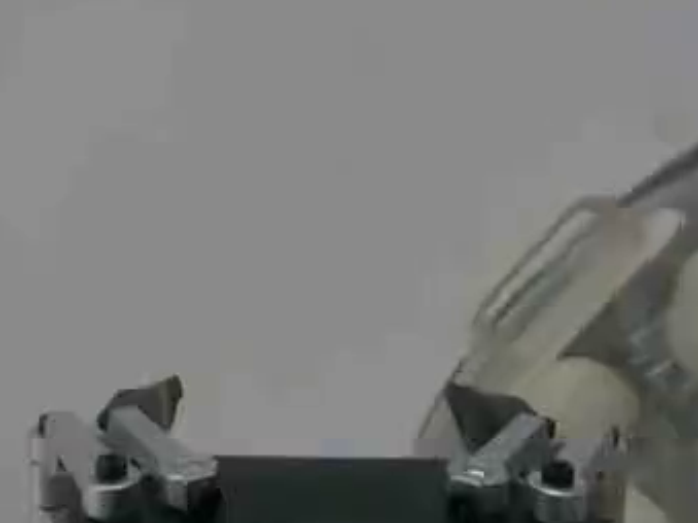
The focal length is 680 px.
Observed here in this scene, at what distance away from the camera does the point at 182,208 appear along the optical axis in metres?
0.499

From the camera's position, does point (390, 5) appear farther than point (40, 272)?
Yes

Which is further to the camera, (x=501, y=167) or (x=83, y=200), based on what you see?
(x=501, y=167)

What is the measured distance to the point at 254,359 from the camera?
51.2cm

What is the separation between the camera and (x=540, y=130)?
54.6cm

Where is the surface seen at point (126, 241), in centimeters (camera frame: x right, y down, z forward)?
(-16.6, -1.5, 49.2)

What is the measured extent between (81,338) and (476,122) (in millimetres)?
344

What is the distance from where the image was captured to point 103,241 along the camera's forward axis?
489 millimetres

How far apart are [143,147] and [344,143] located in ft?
0.501

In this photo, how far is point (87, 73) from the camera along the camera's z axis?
48.2 centimetres

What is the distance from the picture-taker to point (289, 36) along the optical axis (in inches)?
20.07

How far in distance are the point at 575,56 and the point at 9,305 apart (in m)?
0.476

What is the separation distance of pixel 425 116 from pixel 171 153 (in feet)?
0.646

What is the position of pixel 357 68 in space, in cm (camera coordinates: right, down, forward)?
(0.6, -14.9, 52.0)

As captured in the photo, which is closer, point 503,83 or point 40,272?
point 40,272

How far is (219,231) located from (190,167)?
53 millimetres

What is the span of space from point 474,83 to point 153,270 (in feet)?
0.942

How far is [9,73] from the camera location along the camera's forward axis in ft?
1.546

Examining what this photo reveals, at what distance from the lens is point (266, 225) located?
0.511m

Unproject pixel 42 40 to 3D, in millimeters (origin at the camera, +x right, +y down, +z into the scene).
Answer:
(-227, -164, 475)

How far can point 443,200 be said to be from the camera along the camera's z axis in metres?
0.534
